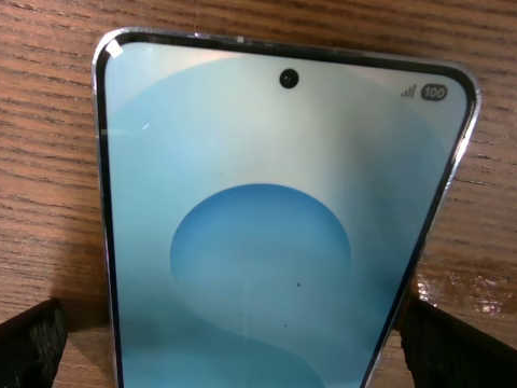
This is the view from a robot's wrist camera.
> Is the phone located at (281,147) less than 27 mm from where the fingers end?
no
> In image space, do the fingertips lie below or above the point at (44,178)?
below
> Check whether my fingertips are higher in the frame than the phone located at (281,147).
no
